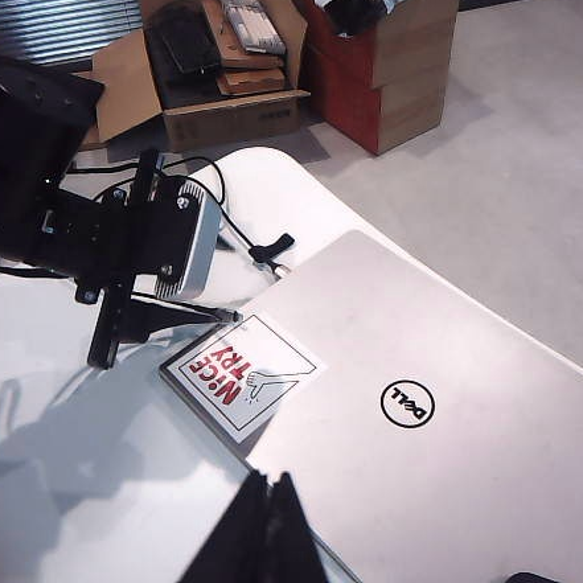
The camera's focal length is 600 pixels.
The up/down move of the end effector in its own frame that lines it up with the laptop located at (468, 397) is 23.9 centimeters down.
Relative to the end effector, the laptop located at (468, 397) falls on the right.
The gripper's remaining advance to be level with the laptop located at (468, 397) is 27.2 centimeters.
